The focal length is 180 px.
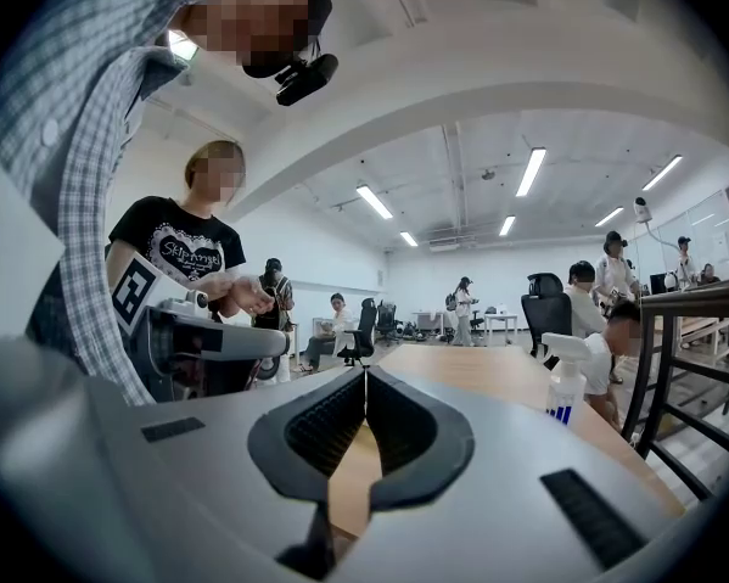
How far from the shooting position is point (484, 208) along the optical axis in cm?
405.3

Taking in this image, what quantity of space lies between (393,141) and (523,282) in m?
5.075

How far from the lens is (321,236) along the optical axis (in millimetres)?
3761

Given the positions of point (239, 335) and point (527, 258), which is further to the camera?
point (527, 258)

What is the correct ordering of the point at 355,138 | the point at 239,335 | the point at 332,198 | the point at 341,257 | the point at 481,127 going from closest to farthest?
the point at 239,335, the point at 355,138, the point at 481,127, the point at 332,198, the point at 341,257

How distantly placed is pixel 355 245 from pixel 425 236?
7.587ft

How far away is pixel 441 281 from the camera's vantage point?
210.93 inches

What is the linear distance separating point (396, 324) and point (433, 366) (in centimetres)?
391.3

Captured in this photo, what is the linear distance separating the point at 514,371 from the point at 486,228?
551.5cm

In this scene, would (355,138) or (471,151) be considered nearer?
(355,138)

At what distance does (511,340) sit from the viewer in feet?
11.257

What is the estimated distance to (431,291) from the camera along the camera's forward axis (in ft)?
17.929

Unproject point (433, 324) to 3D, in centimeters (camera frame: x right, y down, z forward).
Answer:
(196.1, 94.6, 501.4)

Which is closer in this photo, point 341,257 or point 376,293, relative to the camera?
point 341,257

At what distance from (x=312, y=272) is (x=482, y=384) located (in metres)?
3.418

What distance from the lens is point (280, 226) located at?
2936 mm

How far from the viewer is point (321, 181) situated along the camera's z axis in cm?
307.0

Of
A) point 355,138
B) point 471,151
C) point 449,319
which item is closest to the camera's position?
point 355,138

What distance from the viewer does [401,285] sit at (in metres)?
5.869

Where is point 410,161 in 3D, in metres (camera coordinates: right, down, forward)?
(0.777, -2.189, 2.638)

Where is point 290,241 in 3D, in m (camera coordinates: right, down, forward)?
(-1.341, -0.890, 3.123)

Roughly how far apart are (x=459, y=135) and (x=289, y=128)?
231.2 centimetres

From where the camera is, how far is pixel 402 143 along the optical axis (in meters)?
2.267
